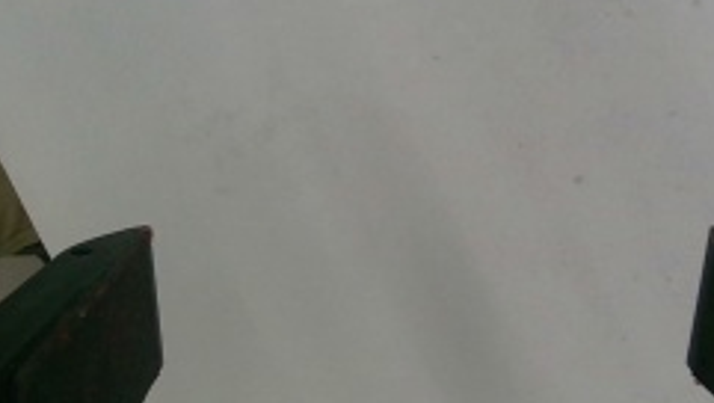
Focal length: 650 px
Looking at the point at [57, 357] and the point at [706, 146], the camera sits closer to the point at [57, 357].
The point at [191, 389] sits 21.2 centimeters from the camera.
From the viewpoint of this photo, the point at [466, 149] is 20.4 centimeters away.
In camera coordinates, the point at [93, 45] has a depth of 21.2 centimeters.
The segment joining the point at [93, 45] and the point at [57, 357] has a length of 16.7 centimeters.
